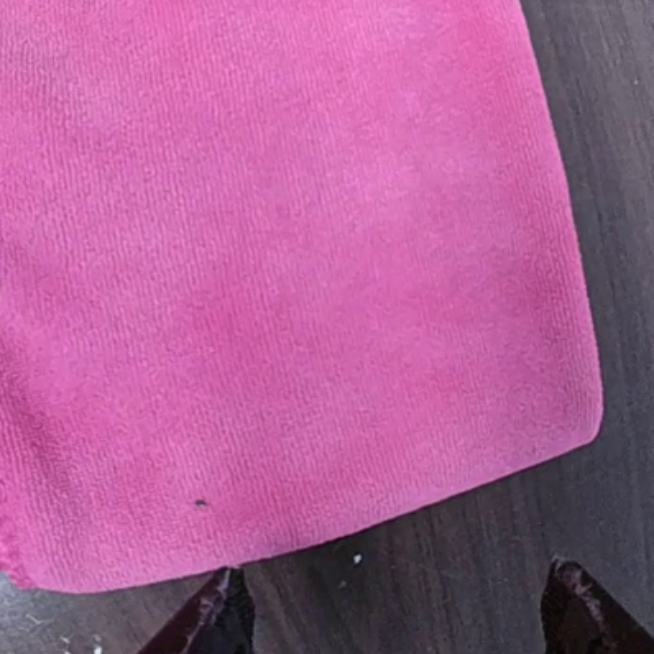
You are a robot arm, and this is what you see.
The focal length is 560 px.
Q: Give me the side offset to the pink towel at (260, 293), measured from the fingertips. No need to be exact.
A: Left: 3 cm
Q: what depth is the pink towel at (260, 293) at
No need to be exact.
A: 11 cm
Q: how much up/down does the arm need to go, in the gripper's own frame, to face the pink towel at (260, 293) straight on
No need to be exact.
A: Up: 4 cm
